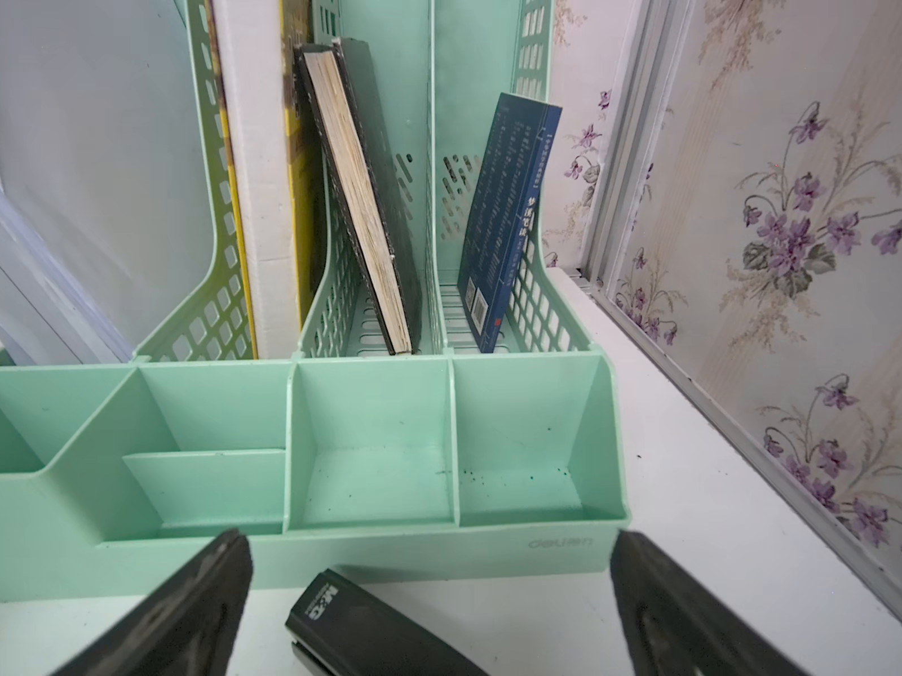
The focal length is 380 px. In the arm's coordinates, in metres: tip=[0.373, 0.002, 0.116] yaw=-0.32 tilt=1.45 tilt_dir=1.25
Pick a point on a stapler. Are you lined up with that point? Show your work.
Stapler: pixel (364, 626)
Where the gripper would land if lowered vertically: (422, 671)
Gap right in the image ≈ -0.022 m
Gap up in the image ≈ 0.014 m
Image right, in the arm's axes = (cos(yaw), sin(yaw)) = (cos(-0.32), sin(-0.32)) = (0.949, -0.315)
Image up, in the arm's axes = (-sin(yaw), cos(yaw)) = (0.315, 0.949)
Move = gap right × image right + gap up × image up = -0.022 × (0.949, -0.315) + 0.014 × (0.315, 0.949) = (-0.016, 0.020) m
New position = tip + move = (0.373, 0.002) + (-0.016, 0.020) = (0.357, 0.022) m
Distance to move = √((-0.016)² + 0.020²) = 0.026 m
Lined up (within 0.02 m)? 0.026 ≥ 0.02, so no
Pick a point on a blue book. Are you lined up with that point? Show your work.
Blue book: pixel (507, 223)
Where the gripper would land if lowered vertically: (422, 671)
Gap right in the image ≈ 0.068 m
Gap up in the image ≈ 0.254 m
Image right, in the arm's axes = (cos(yaw), sin(yaw)) = (cos(-0.32), sin(-0.32)) = (0.949, -0.315)
Image up, in the arm's axes = (-sin(yaw), cos(yaw)) = (0.315, 0.949)
Move = gap right × image right + gap up × image up = 0.068 × (0.949, -0.315) + 0.254 × (0.315, 0.949) = (0.145, 0.220) m
New position = tip + move = (0.373, 0.002) + (0.145, 0.220) = (0.518, 0.222) m
Distance to move = √(0.145² + 0.220²) = 0.263 m
Lined up (within 0.02 m)? 0.263 ≥ 0.02, so no
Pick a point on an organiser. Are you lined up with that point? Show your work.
Organiser: pixel (55, 527)
Where the gripper would land if lowered vertically: (422, 671)
Gap right in the image ≈ -0.155 m
Gap up in the image ≈ 0.038 m
Image right, in the arm's axes = (cos(yaw), sin(yaw)) = (cos(-0.32), sin(-0.32)) = (0.949, -0.315)
Image up, in the arm's axes = (-sin(yaw), cos(yaw)) = (0.315, 0.949)
Move = gap right × image right + gap up × image up = -0.155 × (0.949, -0.315) + 0.038 × (0.315, 0.949) = (-0.135, 0.085) m
New position = tip + move = (0.373, 0.002) + (-0.135, 0.085) = (0.238, 0.087) m
Distance to move = √((-0.135)² + 0.085²) = 0.160 m
Lined up (within 0.02 m)? 0.160 ≥ 0.02, so no
